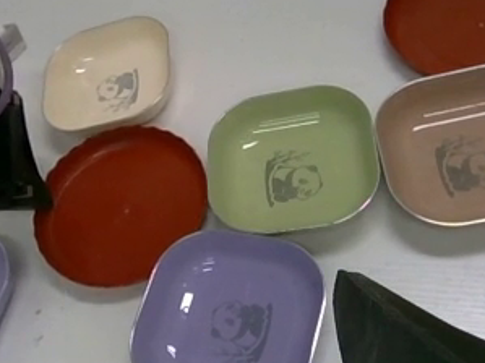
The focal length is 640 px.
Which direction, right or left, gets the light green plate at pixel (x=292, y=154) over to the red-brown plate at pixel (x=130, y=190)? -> left
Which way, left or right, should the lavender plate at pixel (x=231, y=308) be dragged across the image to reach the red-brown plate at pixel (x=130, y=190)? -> left
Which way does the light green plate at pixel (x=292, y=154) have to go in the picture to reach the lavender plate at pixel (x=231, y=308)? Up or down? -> down
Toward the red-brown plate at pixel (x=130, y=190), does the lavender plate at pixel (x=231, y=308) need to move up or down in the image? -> up
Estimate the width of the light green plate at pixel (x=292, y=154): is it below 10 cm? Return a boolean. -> false
